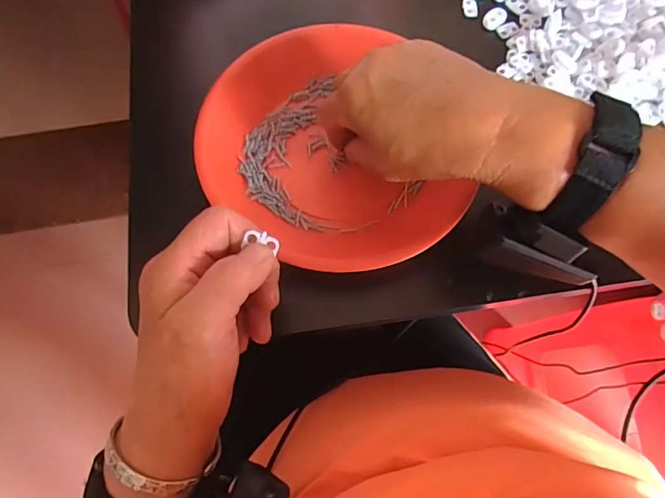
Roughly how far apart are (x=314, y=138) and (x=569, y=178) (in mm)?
183

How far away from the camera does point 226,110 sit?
339mm

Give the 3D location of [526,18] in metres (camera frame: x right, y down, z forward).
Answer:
(0.164, -0.196, 0.396)

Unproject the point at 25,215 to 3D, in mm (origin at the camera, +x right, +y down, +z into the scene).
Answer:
(-760, -82, 1152)

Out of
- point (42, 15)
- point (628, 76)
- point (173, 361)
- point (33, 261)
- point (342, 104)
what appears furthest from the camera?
point (42, 15)

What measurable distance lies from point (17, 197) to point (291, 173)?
110.7 centimetres

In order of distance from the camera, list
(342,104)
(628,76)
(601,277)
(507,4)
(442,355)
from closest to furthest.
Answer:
(342,104) → (601,277) → (628,76) → (507,4) → (442,355)

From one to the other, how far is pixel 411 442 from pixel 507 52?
1.025 ft

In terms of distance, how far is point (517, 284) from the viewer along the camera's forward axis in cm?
31.1

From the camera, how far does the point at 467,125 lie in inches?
9.41

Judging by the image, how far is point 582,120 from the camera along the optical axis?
229 millimetres

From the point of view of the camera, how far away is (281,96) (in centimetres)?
35.9

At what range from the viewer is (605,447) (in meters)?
0.32

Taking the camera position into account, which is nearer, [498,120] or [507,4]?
[498,120]

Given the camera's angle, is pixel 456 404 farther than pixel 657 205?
Yes

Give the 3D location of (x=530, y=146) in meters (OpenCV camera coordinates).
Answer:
(0.098, -0.050, 0.230)

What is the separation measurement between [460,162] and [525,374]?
75.0 cm

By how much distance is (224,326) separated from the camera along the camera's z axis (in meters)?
0.21

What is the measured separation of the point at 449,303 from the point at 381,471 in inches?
5.03

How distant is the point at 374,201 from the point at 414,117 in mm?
95

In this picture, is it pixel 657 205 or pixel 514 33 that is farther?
pixel 514 33

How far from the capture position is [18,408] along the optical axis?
3.829ft

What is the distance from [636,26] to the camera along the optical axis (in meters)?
0.38
